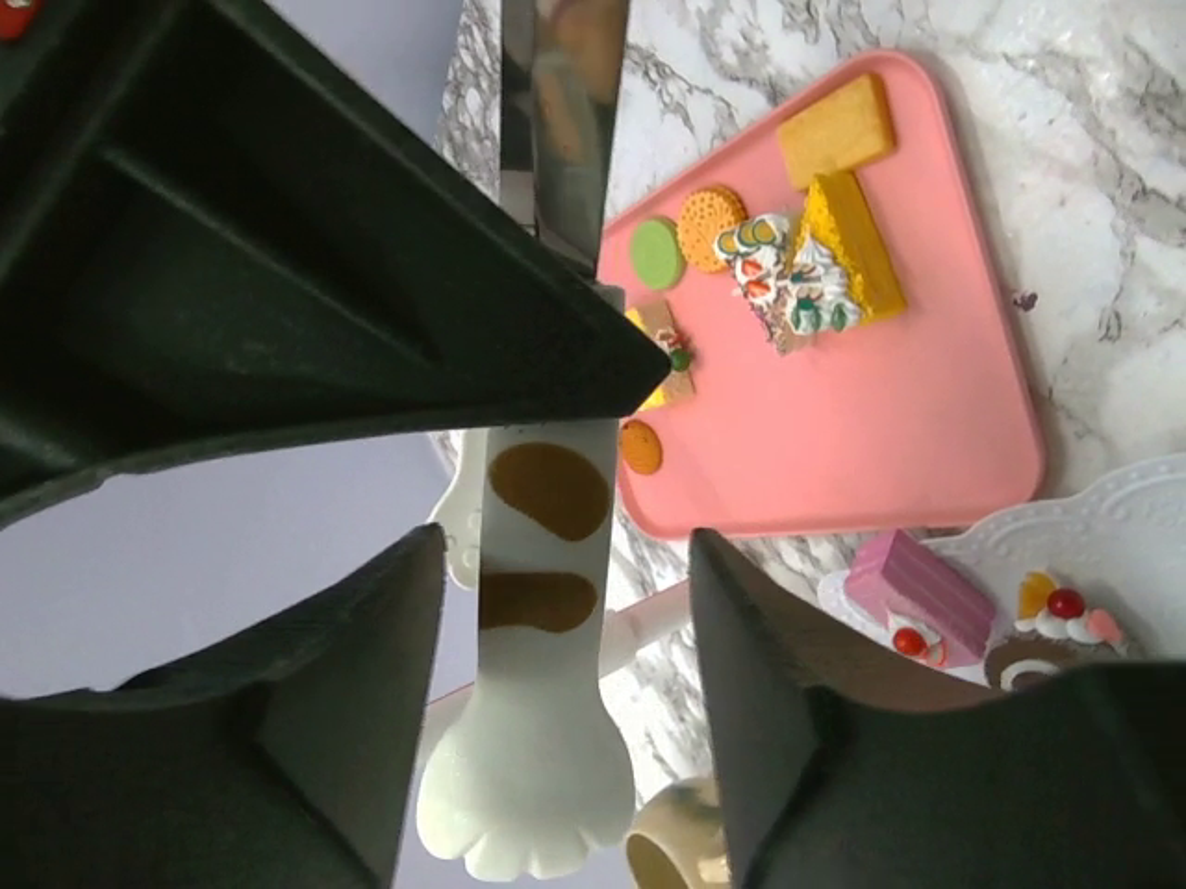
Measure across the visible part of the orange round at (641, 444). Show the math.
Physical size ≈ 3.8 cm
Edges: (641, 423), (641, 473)
Size in the image = 473 - 423 = 50 px
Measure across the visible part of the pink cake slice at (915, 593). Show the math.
Physical size ≈ 7.1 cm
Edges: (858, 554), (987, 644)
Size in the image = sqrt((987 - 858)^2 + (644 - 554)^2) = 157 px
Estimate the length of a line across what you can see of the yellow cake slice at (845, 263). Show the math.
Physical size ≈ 7.0 cm
Edges: (812, 181), (869, 321)
Size in the image = sqrt((869 - 812)^2 + (321 - 181)^2) = 151 px
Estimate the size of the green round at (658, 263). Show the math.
Physical size ≈ 4.2 cm
Edges: (647, 221), (665, 287)
Size in the image = sqrt((665 - 647)^2 + (287 - 221)^2) = 68 px
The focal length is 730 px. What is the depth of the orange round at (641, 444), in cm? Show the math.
Distance from the camera = focal length * physical size / size in the image = 730 * 3.8 / 50 = 55.5 cm
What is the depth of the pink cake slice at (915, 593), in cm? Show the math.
Distance from the camera = focal length * physical size / size in the image = 730 * 7.1 / 157 = 33.0 cm
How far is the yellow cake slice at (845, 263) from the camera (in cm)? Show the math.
Distance from the camera = focal length * physical size / size in the image = 730 * 7.0 / 151 = 33.8 cm
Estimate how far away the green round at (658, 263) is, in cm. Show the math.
Distance from the camera = focal length * physical size / size in the image = 730 * 4.2 / 68 = 45.1 cm
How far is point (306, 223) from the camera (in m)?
0.095
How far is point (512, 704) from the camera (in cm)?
13.9
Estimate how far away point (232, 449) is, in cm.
10.3
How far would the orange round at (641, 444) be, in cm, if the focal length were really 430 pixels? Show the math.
Distance from the camera = focal length * physical size / size in the image = 430 * 3.8 / 50 = 32.7 cm
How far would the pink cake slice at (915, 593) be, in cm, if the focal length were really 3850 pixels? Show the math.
Distance from the camera = focal length * physical size / size in the image = 3850 * 7.1 / 157 = 174.1 cm
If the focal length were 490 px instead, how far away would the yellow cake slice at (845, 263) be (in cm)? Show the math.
Distance from the camera = focal length * physical size / size in the image = 490 * 7.0 / 151 = 22.7 cm
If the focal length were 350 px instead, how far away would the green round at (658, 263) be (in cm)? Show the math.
Distance from the camera = focal length * physical size / size in the image = 350 * 4.2 / 68 = 21.6 cm
